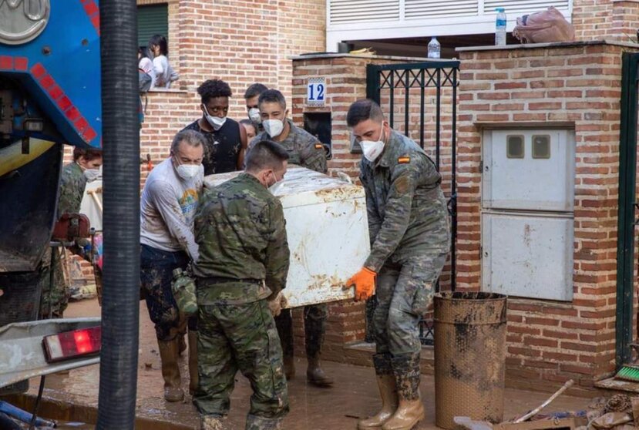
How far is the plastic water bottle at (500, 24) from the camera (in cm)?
909.4
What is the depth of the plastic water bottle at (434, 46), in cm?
1147.7
